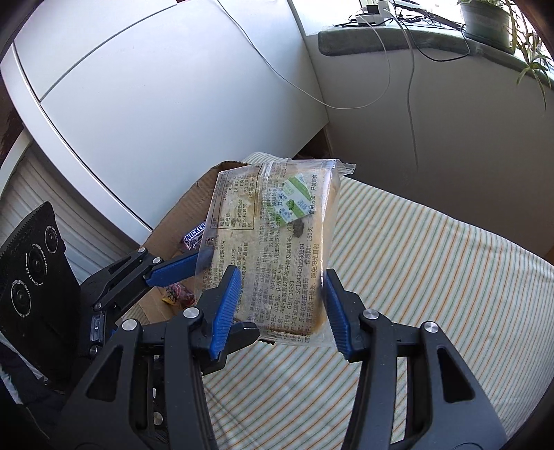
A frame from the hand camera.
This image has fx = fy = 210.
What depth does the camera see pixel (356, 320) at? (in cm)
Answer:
7.4 centimetres
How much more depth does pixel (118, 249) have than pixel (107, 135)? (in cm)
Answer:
18.6 centimetres
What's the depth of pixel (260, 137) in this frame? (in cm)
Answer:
50.2 centimetres
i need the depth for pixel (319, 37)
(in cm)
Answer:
41.3 centimetres
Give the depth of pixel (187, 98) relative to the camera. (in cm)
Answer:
33.6 centimetres
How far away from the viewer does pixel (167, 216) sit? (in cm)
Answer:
32.2 centimetres
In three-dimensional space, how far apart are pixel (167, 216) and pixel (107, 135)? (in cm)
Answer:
18.7 centimetres
